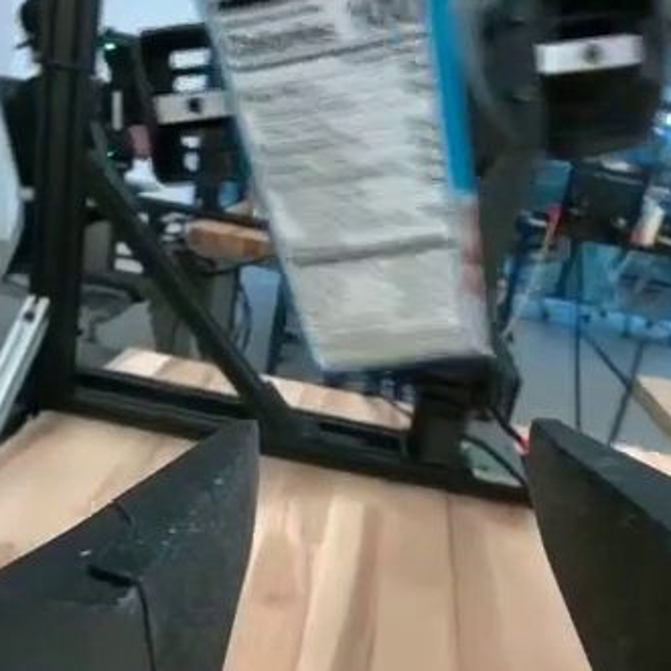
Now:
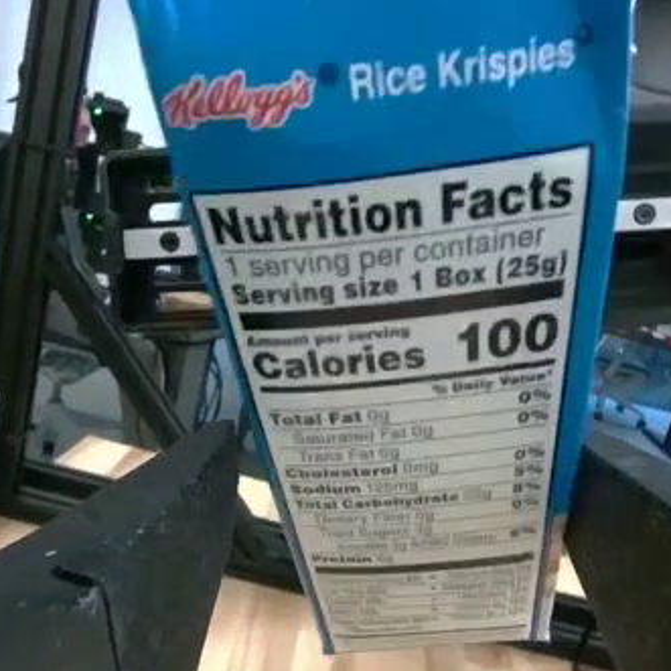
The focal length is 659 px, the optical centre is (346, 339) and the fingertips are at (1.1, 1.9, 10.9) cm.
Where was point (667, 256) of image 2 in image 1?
[614, 97]
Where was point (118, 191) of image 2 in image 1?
[149, 65]
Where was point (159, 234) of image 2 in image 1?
[186, 99]
